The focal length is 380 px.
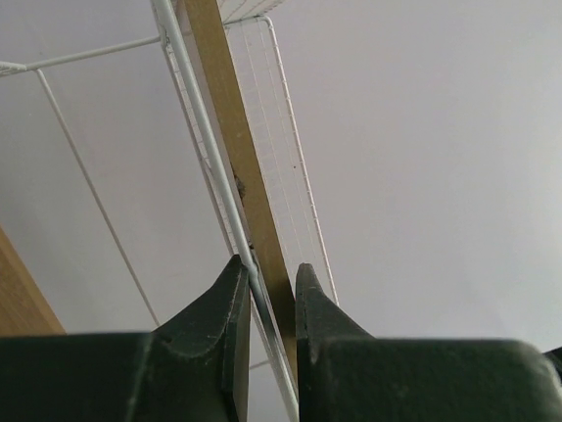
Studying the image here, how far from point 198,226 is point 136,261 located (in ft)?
0.262

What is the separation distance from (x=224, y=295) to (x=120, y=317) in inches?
16.21

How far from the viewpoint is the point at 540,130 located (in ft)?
1.754

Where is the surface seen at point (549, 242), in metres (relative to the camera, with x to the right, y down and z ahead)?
(0.476, 0.055, 0.654)

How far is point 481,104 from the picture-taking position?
19.21 inches

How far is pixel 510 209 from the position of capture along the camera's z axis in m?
0.590

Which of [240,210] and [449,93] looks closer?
[240,210]

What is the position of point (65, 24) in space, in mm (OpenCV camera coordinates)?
(-176, -151, 321)

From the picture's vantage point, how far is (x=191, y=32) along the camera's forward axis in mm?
98

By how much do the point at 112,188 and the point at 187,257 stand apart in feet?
0.375

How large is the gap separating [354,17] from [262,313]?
35.8cm

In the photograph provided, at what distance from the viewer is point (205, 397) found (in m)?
0.051

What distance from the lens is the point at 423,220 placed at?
21.74 inches

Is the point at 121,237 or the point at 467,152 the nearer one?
the point at 121,237

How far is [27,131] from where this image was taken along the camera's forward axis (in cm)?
34.3

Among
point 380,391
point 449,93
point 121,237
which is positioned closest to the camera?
point 380,391

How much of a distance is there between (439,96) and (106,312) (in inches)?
18.76

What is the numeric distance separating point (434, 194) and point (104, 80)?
426 millimetres

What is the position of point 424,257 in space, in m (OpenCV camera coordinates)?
(0.224, 0.073, 0.588)

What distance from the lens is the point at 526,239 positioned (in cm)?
63.4

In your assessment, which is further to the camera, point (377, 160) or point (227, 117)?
point (377, 160)

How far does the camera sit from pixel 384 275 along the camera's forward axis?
584mm

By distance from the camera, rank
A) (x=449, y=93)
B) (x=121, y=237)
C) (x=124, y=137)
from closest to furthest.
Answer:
1. (x=124, y=137)
2. (x=121, y=237)
3. (x=449, y=93)
